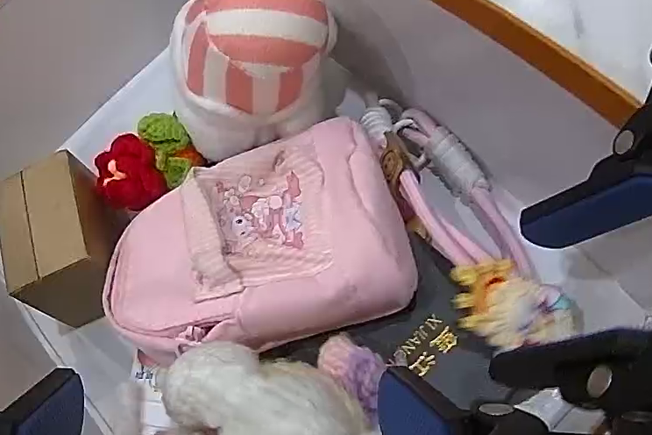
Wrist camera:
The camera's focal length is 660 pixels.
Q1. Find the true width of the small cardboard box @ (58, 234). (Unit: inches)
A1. Just about 2.2 inches.

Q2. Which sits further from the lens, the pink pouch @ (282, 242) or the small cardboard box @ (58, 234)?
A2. Probably the small cardboard box.

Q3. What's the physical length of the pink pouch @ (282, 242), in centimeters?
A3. Probably 11.8 centimeters.

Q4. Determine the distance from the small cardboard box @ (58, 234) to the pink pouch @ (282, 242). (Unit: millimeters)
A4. That's roughly 98 millimeters.

